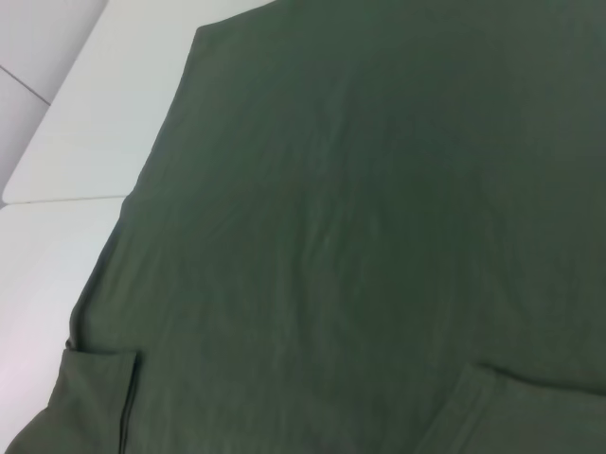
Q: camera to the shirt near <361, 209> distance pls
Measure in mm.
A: 433 millimetres
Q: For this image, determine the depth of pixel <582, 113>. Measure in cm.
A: 37.5 centimetres
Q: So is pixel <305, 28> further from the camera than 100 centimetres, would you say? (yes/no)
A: no
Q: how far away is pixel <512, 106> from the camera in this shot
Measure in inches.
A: 16.0 inches
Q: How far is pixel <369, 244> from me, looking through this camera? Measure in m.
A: 0.411 metres
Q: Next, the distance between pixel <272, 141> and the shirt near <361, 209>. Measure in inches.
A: 5.6 inches
